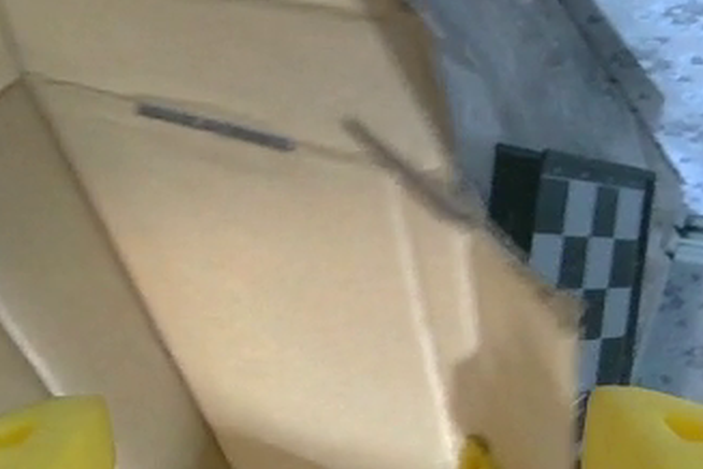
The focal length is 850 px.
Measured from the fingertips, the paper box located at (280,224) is 184 millimeters away.
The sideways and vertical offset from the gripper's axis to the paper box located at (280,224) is 20 millimeters left and 79 millimeters down.
